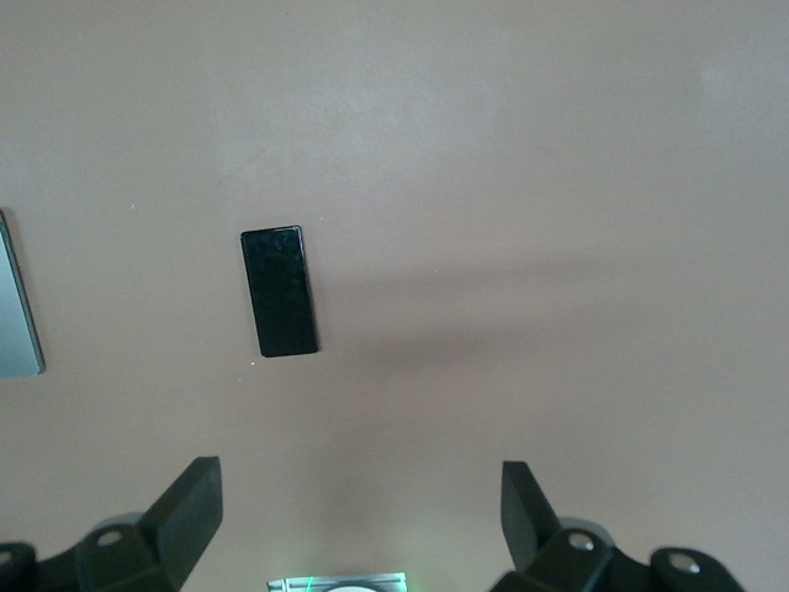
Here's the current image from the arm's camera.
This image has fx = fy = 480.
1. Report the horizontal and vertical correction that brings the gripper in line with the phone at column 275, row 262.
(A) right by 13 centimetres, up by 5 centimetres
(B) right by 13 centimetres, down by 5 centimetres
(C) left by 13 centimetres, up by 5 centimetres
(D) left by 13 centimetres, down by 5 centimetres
(C) left by 13 centimetres, up by 5 centimetres
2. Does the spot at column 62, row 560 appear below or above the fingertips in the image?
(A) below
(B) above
(A) below
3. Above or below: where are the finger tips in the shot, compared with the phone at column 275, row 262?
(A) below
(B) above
(A) below
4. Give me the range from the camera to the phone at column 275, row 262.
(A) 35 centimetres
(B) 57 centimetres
(B) 57 centimetres
